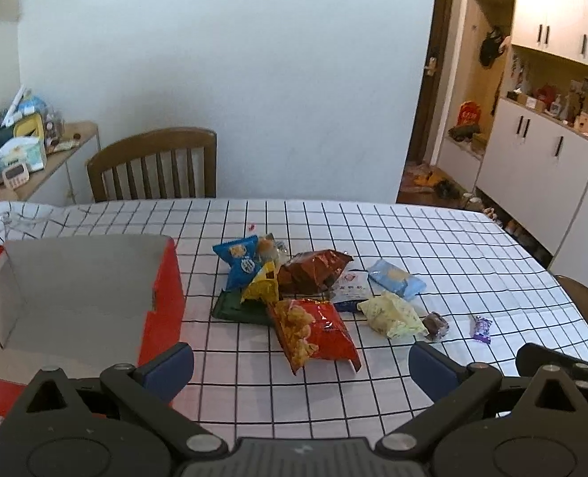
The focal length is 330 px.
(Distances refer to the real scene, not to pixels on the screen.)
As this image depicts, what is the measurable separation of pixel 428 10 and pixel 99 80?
1277 mm

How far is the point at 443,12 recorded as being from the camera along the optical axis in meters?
2.334

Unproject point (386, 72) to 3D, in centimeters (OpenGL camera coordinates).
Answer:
(35.5, 65.8, -115.7)

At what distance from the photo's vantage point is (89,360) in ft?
1.076

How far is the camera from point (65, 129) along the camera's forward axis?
101.4cm

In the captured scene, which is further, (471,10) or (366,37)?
(471,10)

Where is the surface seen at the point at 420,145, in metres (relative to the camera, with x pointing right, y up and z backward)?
(1.252, 0.955, -3.079)

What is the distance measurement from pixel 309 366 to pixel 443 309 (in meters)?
0.228

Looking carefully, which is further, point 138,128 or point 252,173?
point 252,173

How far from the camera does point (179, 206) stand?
0.642 m

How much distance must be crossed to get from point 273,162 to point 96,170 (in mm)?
687

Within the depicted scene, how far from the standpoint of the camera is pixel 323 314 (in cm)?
35.4

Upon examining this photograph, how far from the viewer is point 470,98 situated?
2.651 meters

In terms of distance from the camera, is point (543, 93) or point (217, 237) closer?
point (217, 237)

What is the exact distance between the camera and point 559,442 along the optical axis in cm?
4.2

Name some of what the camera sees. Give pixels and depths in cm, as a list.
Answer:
- checked cloth (439, 245): 60.0 cm
- open red box (163, 299): 32.6 cm

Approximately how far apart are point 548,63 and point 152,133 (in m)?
2.638

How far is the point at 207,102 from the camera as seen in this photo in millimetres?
1132
